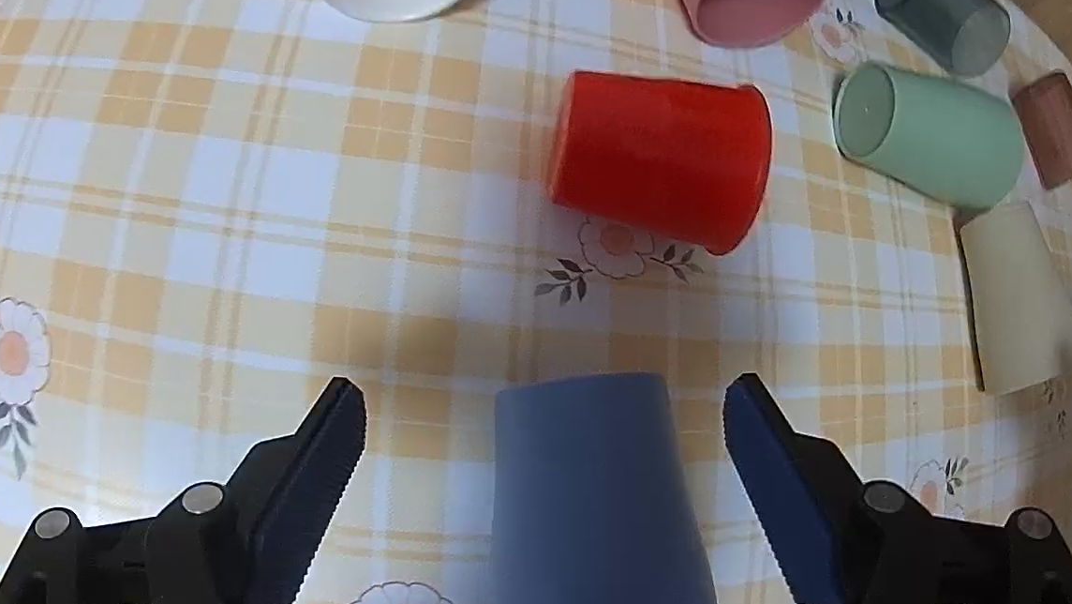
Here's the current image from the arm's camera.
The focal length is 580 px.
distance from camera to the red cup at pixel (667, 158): 17.7cm
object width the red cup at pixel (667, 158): 6.9cm
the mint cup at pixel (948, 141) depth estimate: 23.5cm
